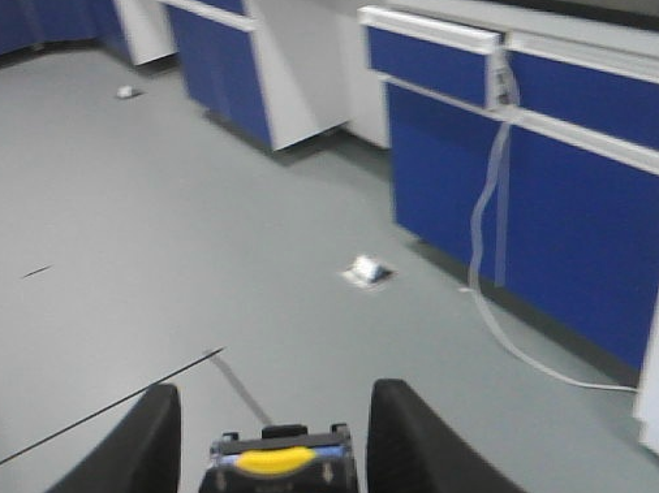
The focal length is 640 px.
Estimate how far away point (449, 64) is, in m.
1.281
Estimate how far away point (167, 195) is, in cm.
234.6
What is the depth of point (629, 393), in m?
1.319
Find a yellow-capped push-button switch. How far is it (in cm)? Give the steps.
Pixel: (284, 461)
Endpoints: (235, 464), (314, 458)
Span in the image = sqrt((314 - 235)**2 + (464 - 458)**2) = 79 px
Real span ~ 1.4 cm
Distance from the camera = focal length * real span / span in the image = 640 * 1.4 / 79 = 11.3 cm
